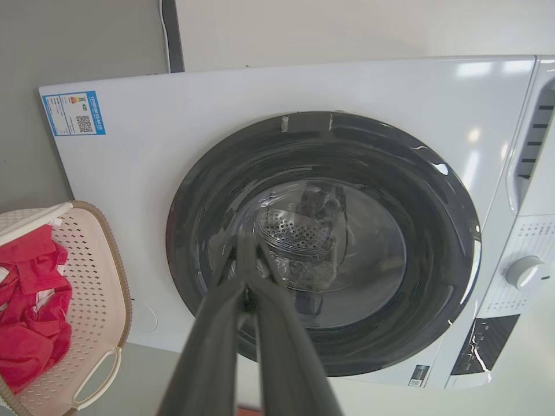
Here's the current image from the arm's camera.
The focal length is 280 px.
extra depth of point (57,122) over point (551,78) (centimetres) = 7.4
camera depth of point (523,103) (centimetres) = 37.8
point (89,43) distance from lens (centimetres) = 53.7
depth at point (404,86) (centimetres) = 37.7
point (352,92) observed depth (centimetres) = 38.5
